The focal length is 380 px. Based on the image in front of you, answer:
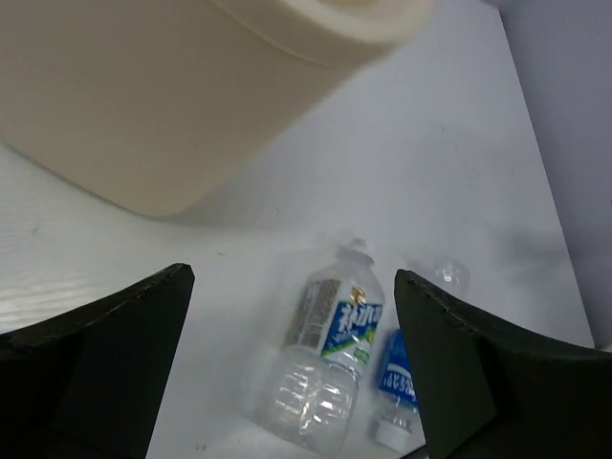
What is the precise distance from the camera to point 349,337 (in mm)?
320

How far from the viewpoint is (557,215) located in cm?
70.7

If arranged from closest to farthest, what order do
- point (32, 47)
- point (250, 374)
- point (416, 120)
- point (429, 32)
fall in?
point (32, 47) → point (250, 374) → point (416, 120) → point (429, 32)

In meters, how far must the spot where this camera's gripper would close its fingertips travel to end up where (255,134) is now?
0.069

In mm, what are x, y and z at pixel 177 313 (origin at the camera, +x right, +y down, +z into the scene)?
(-47, 29, 138)

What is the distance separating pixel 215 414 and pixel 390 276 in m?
0.242

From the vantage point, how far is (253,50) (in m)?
0.116

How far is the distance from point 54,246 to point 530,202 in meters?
0.705

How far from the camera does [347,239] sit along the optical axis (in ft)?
1.391

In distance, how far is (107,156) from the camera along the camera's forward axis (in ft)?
0.723

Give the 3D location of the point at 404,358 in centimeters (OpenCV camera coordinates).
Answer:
(9.9, 12.7, 37.9)

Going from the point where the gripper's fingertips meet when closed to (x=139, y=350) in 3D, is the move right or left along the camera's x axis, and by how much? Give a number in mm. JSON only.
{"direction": "left", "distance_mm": 41}

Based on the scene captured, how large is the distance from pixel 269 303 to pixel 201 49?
10.53 inches

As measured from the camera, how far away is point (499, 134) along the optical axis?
0.659 m

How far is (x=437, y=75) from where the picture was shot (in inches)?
23.45

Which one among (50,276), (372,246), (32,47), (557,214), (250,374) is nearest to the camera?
(32,47)

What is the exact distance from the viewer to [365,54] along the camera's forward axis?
11.9cm

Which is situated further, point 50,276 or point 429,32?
point 429,32

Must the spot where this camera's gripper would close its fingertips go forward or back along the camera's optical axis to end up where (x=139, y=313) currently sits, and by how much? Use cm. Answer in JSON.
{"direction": "back", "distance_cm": 4.3}

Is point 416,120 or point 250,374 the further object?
point 416,120

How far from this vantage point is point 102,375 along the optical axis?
0.088 metres

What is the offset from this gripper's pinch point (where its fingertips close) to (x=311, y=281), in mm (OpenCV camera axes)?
(11, 33, 237)

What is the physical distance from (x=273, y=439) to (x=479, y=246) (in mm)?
397

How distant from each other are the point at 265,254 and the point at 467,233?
1.074 ft

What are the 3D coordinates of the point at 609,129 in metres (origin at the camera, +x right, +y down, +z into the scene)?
(0.546, -0.186, 0.668)

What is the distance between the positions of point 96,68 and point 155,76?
3.0 centimetres
